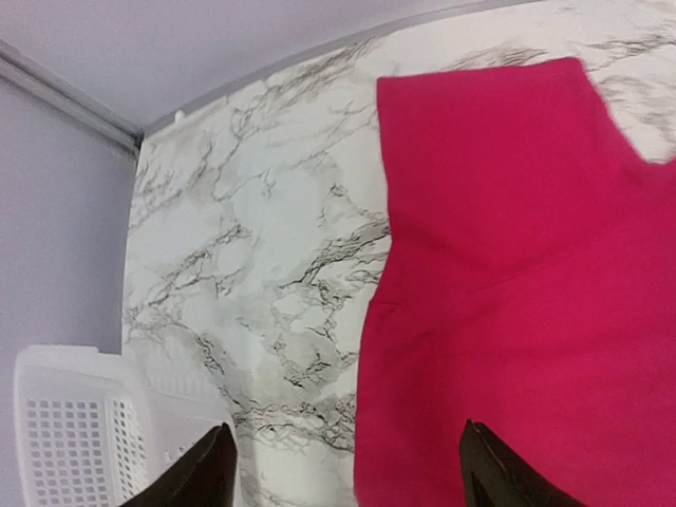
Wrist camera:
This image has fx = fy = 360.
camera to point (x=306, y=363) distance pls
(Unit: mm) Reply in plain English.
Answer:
The distance from the camera to point (x=306, y=363) is 232 millimeters.
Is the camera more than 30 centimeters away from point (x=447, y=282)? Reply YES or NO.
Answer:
NO
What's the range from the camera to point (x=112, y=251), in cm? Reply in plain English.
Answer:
Point (x=112, y=251) appears at a camera distance of 38.1 centimeters.
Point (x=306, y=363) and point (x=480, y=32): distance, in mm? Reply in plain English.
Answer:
Going straight from point (x=306, y=363) to point (x=480, y=32) covers 295 millimeters.
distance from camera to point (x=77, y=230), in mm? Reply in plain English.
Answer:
Point (x=77, y=230) appears at a camera distance of 340 millimeters.
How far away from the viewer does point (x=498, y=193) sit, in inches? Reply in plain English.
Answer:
Point (x=498, y=193) sits 8.2 inches from the camera.
